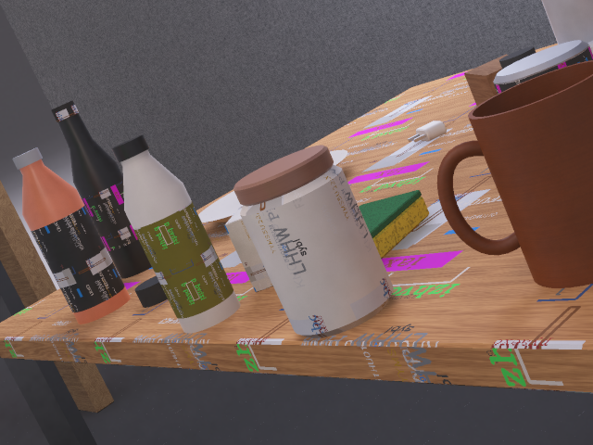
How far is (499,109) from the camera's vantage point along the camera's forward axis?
0.607m

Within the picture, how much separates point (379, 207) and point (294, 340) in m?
0.210

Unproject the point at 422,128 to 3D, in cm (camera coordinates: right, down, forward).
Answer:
(16.2, -12.1, 121.1)

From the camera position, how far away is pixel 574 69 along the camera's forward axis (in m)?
0.591

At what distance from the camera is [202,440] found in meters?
2.546

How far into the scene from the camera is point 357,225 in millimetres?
657

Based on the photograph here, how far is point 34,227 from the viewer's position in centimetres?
102.8

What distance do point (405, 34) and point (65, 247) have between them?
2.863m

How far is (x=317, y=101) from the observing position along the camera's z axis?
13.733ft

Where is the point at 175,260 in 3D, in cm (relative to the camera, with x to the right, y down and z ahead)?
(-10.4, 3.3, 80.5)

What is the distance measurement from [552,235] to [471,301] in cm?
8.1

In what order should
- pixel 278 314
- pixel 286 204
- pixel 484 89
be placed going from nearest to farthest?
pixel 286 204
pixel 278 314
pixel 484 89

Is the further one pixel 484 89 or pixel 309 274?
pixel 484 89

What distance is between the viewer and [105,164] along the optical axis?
1177 mm

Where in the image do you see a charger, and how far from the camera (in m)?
(429, 132), 1.194 m

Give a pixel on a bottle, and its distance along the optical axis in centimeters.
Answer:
(174, 239), 80.2 centimeters

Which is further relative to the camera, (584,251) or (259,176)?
(259,176)

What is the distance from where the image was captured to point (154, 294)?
98.7 cm
